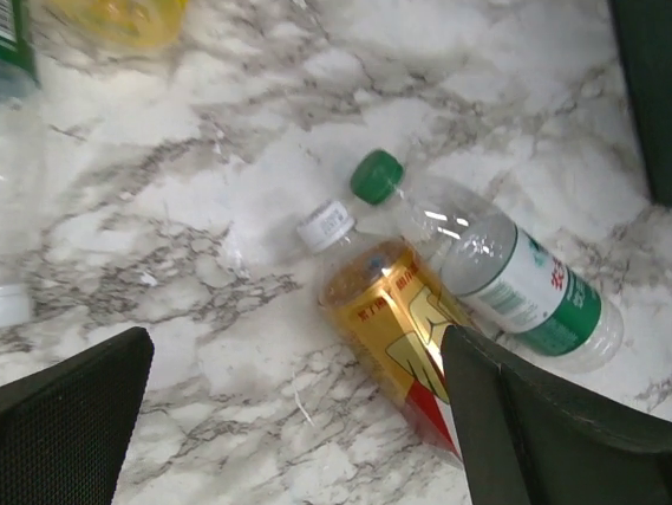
Q1. If this image were projected onto a thin translucent screen, which side of the green cap at [376, 179] would the bottle at [504, 276] seem to be on, right or left, to someone standing beside the projector? Answer in JSON.
A1. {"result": "right"}

Q2. If the picture were flipped upside down, would the green cap at [376, 179] be above the bottle at [504, 276]? Answer in JSON.
A2. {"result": "no"}

Q3. Which way should the wrist camera pan, left or right, to bring the bottle at [504, 276] to the middle of the image? Answer in JSON.
A3. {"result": "right"}

